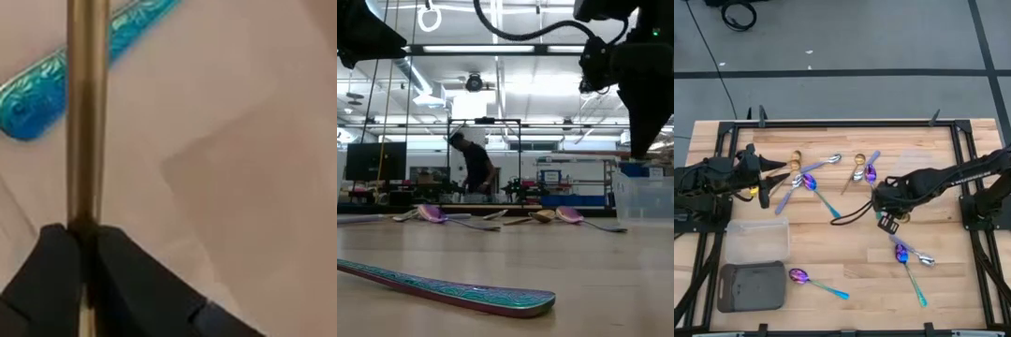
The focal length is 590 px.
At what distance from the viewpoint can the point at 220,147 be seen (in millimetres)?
205

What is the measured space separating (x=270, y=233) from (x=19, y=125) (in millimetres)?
93

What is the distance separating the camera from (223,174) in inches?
8.14

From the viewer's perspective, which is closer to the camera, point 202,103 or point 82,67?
point 82,67

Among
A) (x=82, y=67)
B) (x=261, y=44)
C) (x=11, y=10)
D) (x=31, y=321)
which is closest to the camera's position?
(x=31, y=321)

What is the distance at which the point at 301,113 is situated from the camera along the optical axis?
20.9 cm

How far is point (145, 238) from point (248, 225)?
3.5 centimetres

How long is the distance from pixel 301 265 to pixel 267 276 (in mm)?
12

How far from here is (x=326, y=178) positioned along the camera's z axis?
0.215 metres

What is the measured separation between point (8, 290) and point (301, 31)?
0.514ft

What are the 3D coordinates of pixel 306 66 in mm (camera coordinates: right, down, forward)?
(44, -34, 207)

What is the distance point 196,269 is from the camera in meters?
0.210

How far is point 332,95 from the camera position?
0.211m

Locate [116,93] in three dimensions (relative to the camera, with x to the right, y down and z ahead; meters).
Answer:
(-0.017, -0.025, 0.194)

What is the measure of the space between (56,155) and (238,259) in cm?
7.2

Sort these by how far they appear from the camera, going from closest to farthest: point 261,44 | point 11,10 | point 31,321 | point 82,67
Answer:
1. point 31,321
2. point 82,67
3. point 11,10
4. point 261,44

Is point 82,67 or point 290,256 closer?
point 82,67

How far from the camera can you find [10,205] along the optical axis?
0.630ft

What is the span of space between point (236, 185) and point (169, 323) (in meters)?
0.139

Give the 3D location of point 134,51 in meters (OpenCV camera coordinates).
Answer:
(-0.011, -0.038, 0.193)

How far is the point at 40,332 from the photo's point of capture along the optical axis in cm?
6.5

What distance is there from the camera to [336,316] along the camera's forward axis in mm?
224
